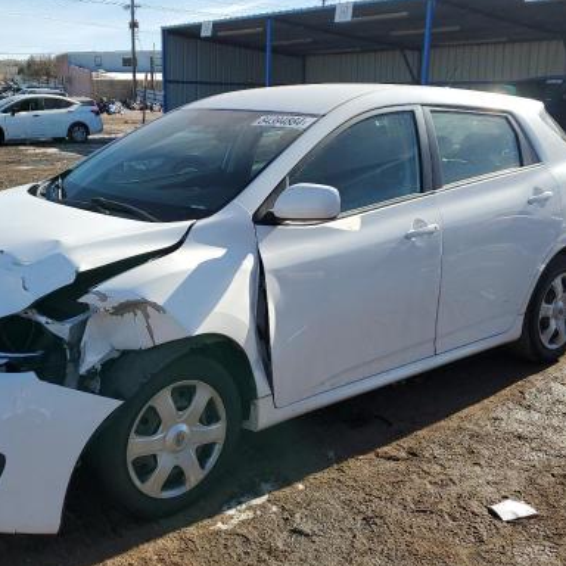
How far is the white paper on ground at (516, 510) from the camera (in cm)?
329.4
